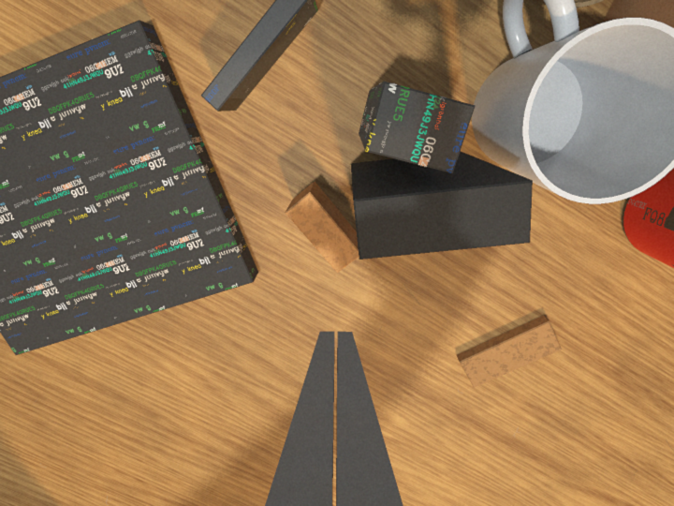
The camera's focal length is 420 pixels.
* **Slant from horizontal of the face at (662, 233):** 90 deg
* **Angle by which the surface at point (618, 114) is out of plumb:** 2 deg
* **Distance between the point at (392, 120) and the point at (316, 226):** 0.104 m
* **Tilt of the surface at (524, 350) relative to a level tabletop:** 0 deg
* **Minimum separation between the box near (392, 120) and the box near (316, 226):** 0.043 m
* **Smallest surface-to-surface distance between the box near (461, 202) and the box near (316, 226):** 0.012 m
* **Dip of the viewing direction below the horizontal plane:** 70 deg
